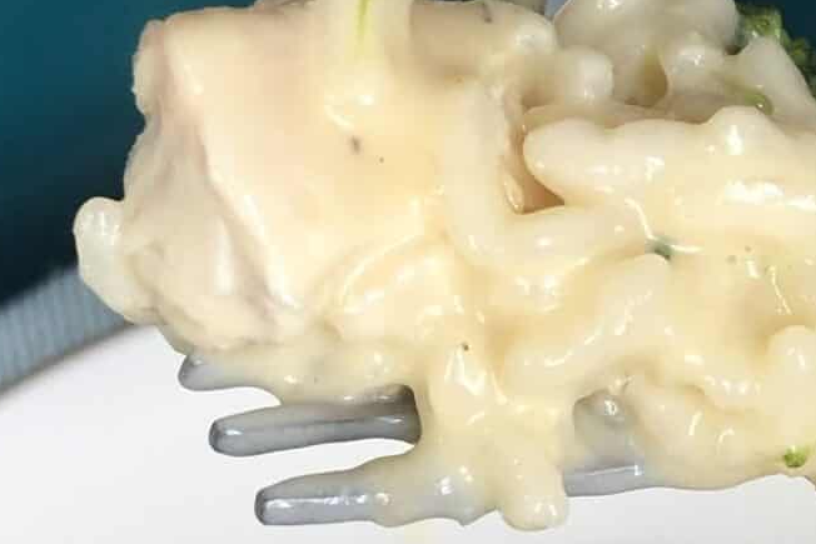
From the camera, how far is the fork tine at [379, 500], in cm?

20.3 centimetres

